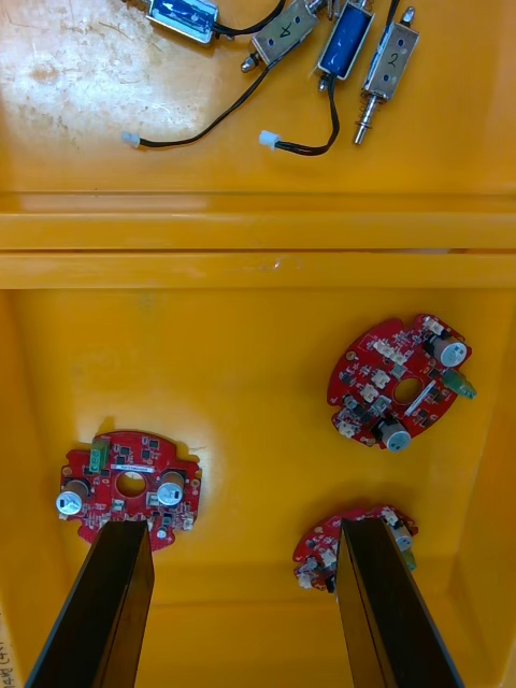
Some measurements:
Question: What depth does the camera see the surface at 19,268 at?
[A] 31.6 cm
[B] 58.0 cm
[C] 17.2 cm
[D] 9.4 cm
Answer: C

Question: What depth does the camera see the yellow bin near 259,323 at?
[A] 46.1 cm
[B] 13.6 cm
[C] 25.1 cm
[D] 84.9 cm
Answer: C

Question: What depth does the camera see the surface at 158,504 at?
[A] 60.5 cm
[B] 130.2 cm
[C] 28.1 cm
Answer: C

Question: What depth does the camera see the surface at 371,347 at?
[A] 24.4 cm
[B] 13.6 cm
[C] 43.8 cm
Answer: A

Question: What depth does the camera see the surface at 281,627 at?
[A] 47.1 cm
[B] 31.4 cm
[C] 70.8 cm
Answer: B

